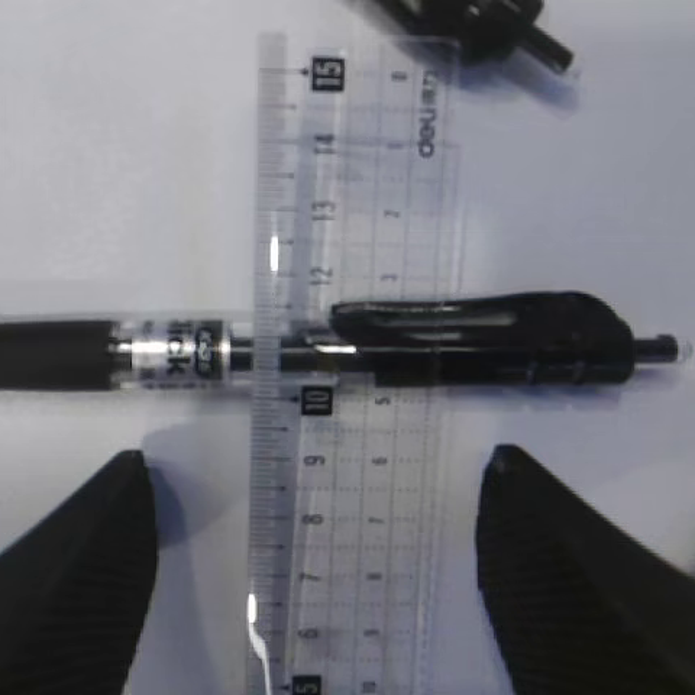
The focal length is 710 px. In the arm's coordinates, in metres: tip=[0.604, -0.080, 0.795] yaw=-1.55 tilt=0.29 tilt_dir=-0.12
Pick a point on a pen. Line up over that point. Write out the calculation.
Pen: at (246, 352)
Spot straight below the gripper: (311, 463)
Offset right in the picture ≈ -0.011 m
Offset up in the picture ≈ 0.020 m
Picture right, in the arm's axes = (cos(yaw), sin(yaw)) = (cos(-1.55), sin(-1.55)) = (0.021, -1.000)
Picture up, in the arm's axes = (-sin(yaw), cos(yaw)) = (1.000, 0.021)
Move = offset right × picture right + offset up × picture up = -0.011 × (0.021, -1.000) + 0.020 × (1.000, 0.021) = (0.020, 0.011) m
Goal = tip + move = (0.604, -0.080) + (0.020, 0.011) = (0.624, -0.069) m
Length of the move = √(0.020² + 0.011²) = 0.023 m
Lined up before the move (within 0.02 m)? 0.023 ≥ 0.02, so no
